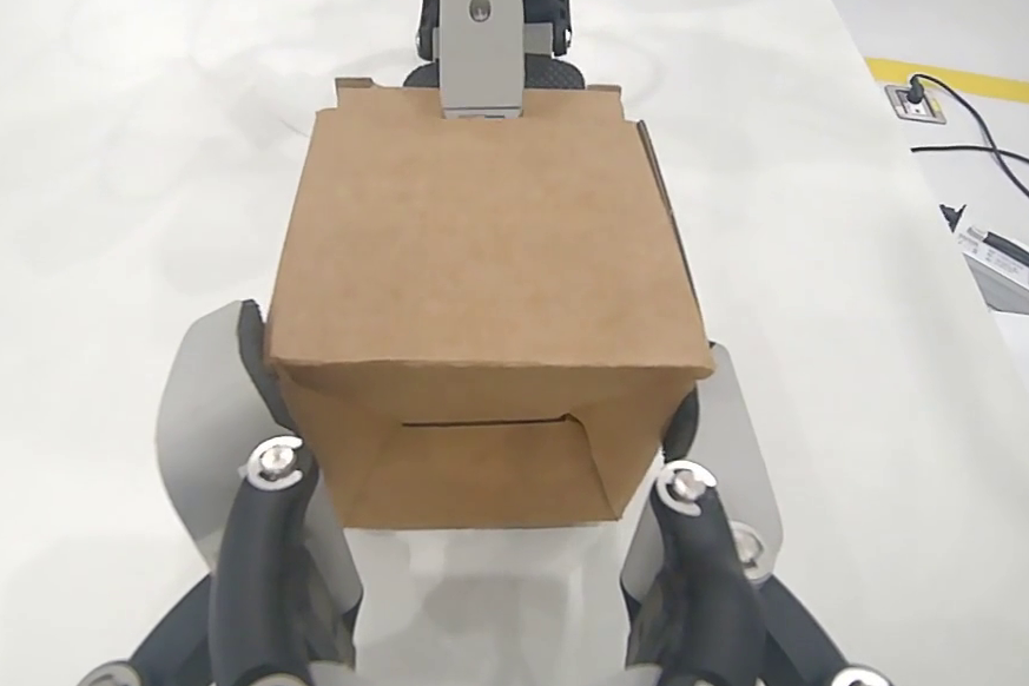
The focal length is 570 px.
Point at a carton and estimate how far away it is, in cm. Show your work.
Pixel: (475, 268)
Edges: (270, 305), (699, 305)
Size in pixels = 699 - 270 = 429 px
Actual size ≈ 8.4 cm
Distance = focal length × actual size / size in pixels = 570 × 8.4 / 429 = 11.2 cm
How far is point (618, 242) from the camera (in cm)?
12.3
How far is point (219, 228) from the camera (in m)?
0.221
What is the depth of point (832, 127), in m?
0.288
